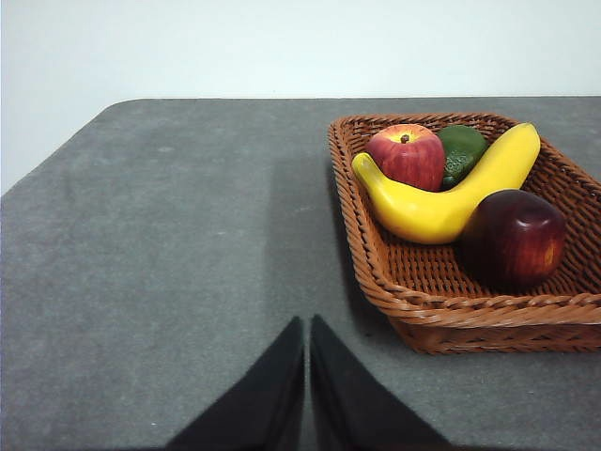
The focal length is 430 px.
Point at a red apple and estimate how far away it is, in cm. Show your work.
Position in the image: (408, 152)
Opposite edges: (369, 140), (444, 164)
Size in the image = sqrt((444 - 369)^2 + (164 - 140)^2) = 79 px
Physical size ≈ 6.5 cm
Depth = focal length * physical size / size in the image = 430 * 6.5 / 79 = 35.4 cm
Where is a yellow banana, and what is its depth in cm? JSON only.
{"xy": [423, 216], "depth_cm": 30.7}
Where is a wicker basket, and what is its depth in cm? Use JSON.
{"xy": [437, 307], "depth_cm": 21.0}
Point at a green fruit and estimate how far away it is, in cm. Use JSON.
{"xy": [464, 143], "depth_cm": 38.5}
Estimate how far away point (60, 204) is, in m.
0.40
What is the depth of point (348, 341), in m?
0.27
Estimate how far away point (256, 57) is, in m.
0.66
